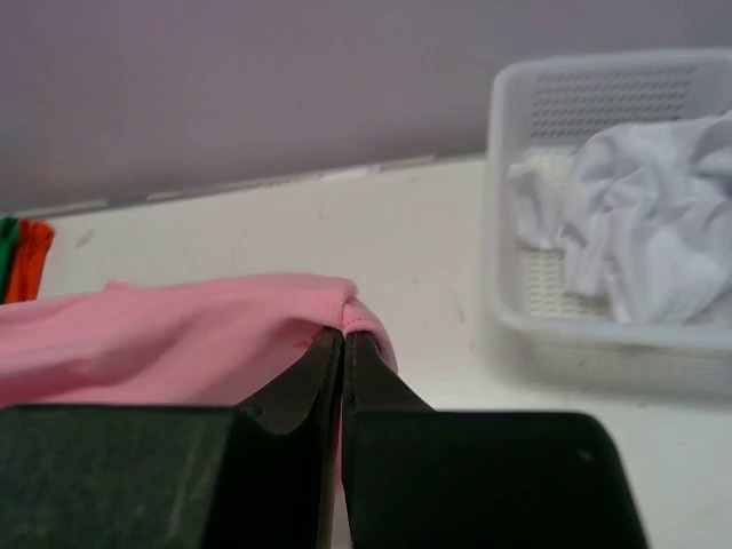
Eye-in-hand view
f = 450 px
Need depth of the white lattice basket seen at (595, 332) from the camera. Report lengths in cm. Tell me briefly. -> That's 34.2 cm.
